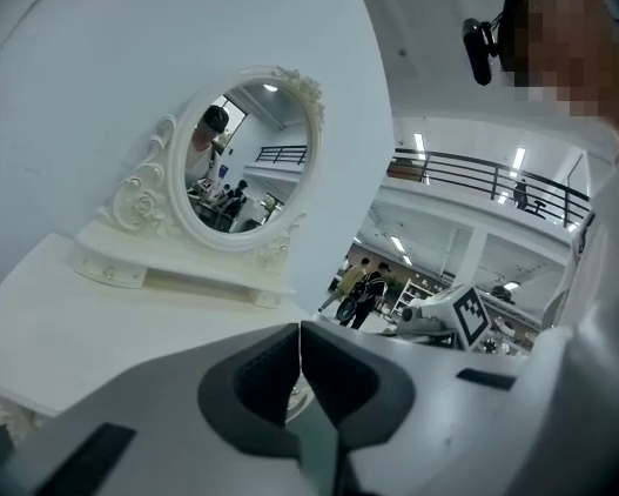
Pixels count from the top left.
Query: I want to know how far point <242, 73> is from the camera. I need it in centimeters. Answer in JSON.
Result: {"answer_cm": 36}
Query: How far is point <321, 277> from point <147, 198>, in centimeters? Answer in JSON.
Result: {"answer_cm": 96}
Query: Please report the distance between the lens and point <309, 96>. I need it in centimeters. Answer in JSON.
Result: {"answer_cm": 53}
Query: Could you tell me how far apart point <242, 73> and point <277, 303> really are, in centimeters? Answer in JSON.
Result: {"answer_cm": 81}
